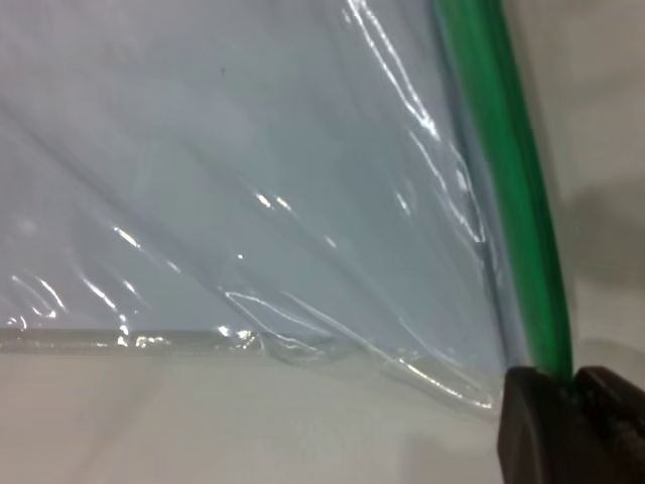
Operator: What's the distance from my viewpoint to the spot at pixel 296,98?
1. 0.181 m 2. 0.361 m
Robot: 1.
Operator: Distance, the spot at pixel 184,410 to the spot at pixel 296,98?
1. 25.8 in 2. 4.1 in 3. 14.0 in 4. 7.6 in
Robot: 2.
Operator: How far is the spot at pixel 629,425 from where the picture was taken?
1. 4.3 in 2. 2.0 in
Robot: 1.
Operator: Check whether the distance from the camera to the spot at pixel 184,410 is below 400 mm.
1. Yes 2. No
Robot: 1.
